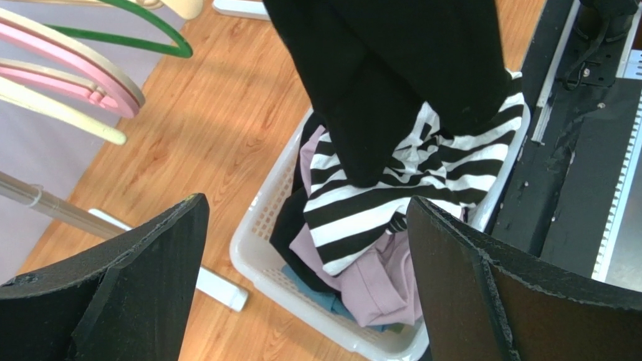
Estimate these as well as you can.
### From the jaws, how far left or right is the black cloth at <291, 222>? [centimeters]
2.3 cm left

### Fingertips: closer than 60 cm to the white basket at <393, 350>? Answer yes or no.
yes

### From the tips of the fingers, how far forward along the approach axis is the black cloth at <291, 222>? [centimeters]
about 17.5 cm

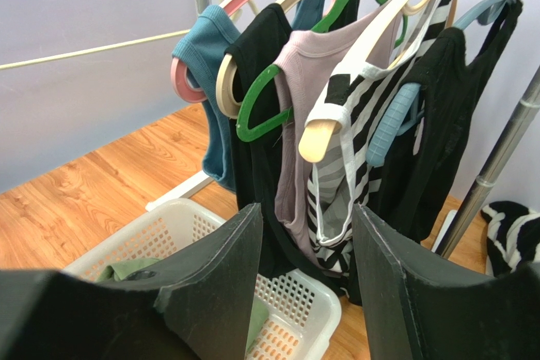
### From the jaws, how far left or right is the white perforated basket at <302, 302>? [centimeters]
0.8 cm left

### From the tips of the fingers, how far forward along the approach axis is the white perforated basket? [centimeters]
about 8.6 cm

